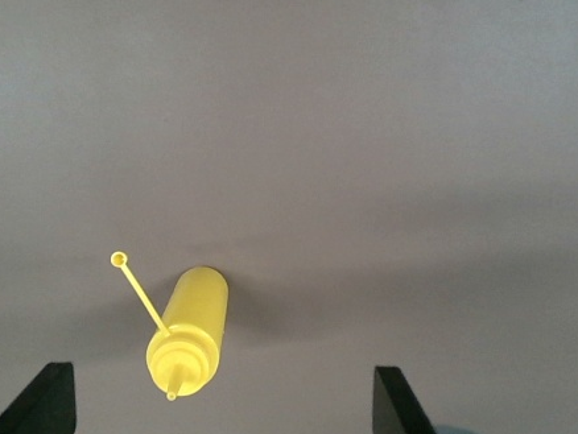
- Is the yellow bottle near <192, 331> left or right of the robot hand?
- left
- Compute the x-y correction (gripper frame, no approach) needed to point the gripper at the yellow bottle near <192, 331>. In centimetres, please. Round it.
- left 3 cm, down 5 cm
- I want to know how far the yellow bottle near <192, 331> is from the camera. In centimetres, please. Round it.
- 33 cm
